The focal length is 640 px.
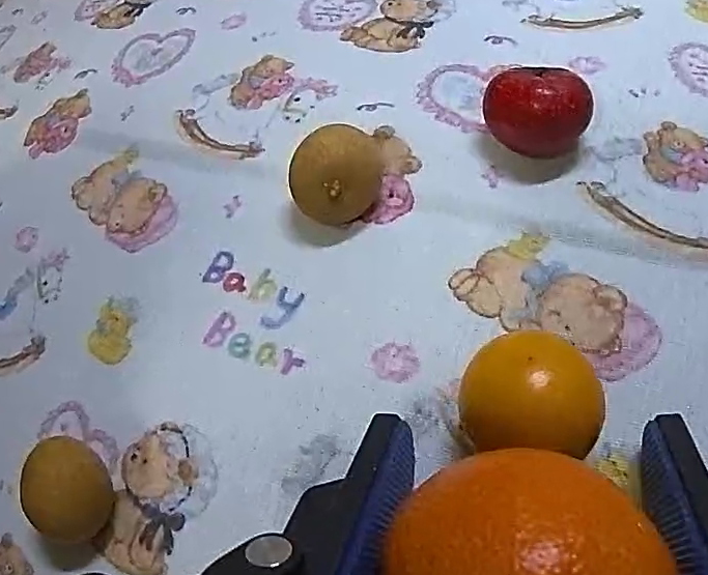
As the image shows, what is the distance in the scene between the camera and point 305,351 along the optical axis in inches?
5.81

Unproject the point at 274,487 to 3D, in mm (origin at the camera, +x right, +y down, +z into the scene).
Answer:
(-19, 43, 133)

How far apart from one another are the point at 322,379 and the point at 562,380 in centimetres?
5.7

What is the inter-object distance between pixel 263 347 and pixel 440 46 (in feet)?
0.363

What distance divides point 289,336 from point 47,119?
148 millimetres

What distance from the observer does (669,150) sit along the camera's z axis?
0.502 ft

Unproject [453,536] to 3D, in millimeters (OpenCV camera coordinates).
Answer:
(12, 33, 80)

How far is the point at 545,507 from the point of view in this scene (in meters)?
0.078

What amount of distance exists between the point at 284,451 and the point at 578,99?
0.356ft

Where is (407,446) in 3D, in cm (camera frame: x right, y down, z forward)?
(0.9, 2.9, 11.6)

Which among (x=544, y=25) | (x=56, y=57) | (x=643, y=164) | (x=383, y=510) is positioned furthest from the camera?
(x=56, y=57)

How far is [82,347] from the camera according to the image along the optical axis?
0.537ft

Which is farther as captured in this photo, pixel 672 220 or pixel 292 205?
pixel 292 205

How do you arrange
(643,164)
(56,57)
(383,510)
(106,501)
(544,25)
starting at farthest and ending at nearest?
(56,57) → (544,25) → (643,164) → (106,501) → (383,510)

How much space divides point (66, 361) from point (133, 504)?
0.046m

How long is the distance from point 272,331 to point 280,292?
0.41 inches

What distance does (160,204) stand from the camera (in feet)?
0.599

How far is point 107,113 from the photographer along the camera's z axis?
0.213 m

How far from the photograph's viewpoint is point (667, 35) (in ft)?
0.576

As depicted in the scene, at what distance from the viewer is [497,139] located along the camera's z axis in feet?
0.519

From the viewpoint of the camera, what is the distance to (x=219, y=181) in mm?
181

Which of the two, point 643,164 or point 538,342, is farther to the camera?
point 643,164
